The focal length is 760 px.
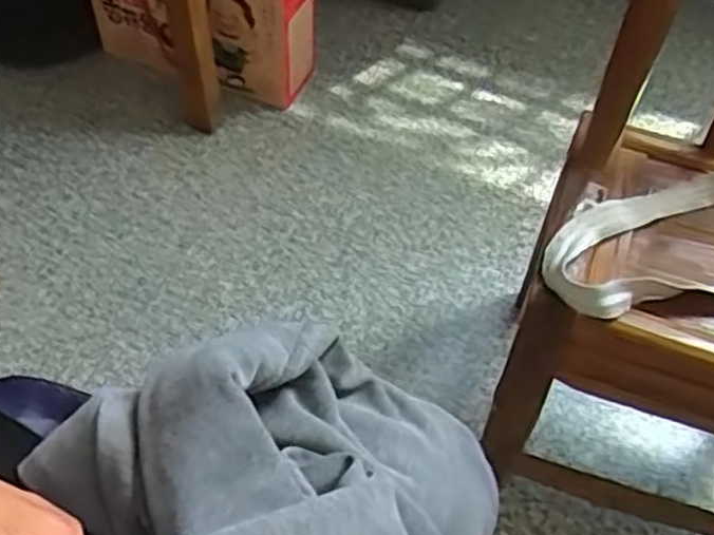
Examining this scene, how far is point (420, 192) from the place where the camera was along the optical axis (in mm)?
1075

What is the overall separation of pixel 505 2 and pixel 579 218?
0.83 meters

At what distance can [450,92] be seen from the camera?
120.5 centimetres

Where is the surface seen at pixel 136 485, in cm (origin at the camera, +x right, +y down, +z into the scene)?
(-9.6, 9.5, 32.9)

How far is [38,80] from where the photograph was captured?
114.8 cm

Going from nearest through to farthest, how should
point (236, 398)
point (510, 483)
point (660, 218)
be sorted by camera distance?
point (236, 398) → point (660, 218) → point (510, 483)

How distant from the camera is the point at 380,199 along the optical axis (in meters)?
1.06

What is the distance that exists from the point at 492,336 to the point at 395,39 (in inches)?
22.21

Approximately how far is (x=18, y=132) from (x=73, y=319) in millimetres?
339

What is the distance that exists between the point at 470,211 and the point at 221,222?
1.123ft

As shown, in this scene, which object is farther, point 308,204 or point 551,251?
point 308,204

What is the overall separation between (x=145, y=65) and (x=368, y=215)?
1.399 ft

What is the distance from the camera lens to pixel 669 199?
0.69m

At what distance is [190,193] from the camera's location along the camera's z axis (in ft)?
3.42

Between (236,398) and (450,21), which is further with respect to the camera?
(450,21)

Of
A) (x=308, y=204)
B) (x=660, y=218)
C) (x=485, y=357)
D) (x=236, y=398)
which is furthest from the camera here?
(x=308, y=204)

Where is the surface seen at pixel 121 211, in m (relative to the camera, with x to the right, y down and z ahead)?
(-0.315, -0.075, 1.011)

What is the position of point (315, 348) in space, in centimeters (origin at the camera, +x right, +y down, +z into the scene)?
(-2.2, 4.2, 39.8)

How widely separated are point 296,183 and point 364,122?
16.0 centimetres

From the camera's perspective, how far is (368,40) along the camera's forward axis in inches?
49.35

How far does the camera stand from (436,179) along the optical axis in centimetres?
109.2

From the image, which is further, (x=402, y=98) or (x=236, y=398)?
(x=402, y=98)

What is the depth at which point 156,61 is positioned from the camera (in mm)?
1144
